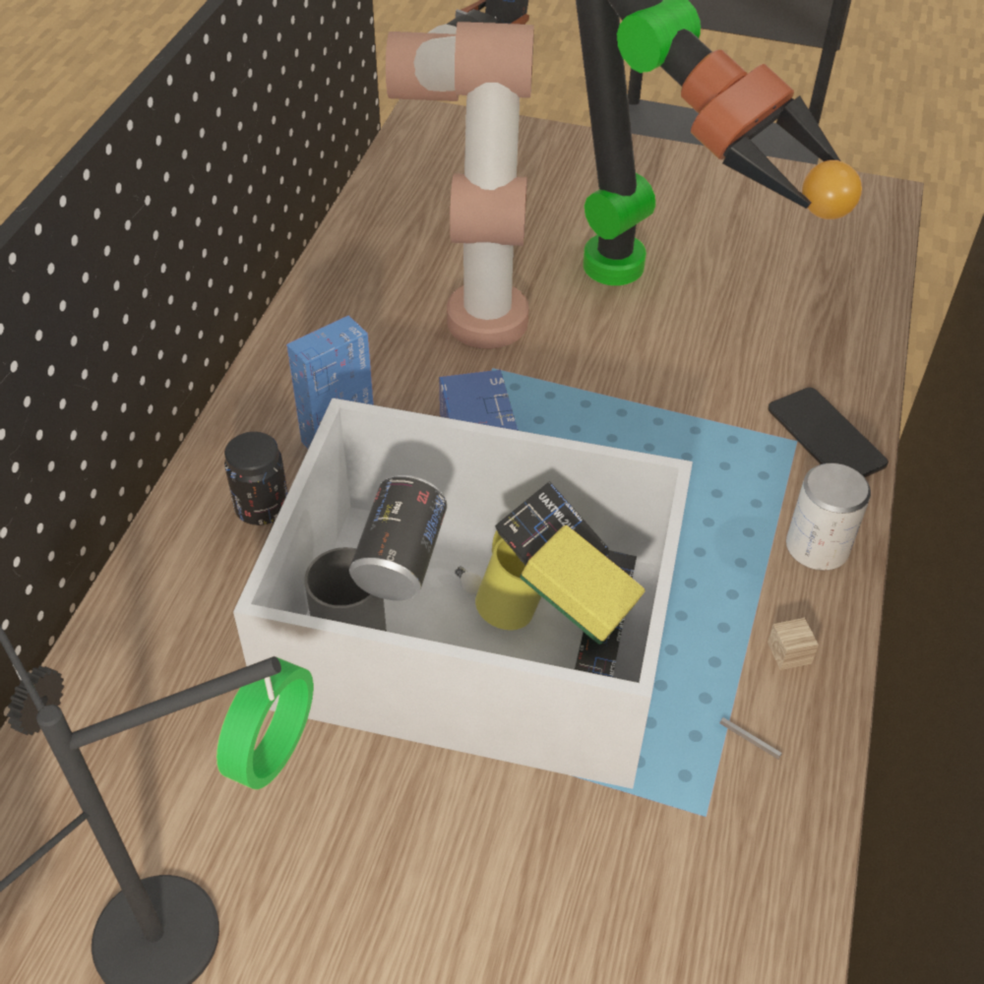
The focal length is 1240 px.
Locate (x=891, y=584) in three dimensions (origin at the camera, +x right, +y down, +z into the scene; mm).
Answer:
(666, 155, 2061)

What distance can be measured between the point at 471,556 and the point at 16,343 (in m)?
0.54

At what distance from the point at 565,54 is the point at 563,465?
2676 mm

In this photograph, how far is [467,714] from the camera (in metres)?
1.22

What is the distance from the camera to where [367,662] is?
1.19 metres

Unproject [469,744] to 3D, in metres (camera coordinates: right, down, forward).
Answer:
(-0.022, 0.256, 1.256)

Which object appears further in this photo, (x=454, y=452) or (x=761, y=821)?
(x=454, y=452)

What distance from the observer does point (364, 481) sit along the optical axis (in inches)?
56.84

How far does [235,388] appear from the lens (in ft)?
5.33

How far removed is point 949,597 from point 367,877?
2.748ft

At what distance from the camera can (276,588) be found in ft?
4.12

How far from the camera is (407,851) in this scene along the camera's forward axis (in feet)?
3.93

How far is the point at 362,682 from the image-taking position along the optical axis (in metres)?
1.22

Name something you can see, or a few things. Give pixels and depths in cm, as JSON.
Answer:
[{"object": "phone", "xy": [826, 432], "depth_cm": 157.2}, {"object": "jar", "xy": [255, 477], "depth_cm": 140.5}]

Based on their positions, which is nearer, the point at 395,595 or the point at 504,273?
the point at 395,595

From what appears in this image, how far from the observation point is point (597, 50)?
1.57m

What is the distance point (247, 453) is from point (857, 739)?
0.73m

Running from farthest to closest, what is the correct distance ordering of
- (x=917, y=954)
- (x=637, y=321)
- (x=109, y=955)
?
(x=637, y=321) → (x=917, y=954) → (x=109, y=955)
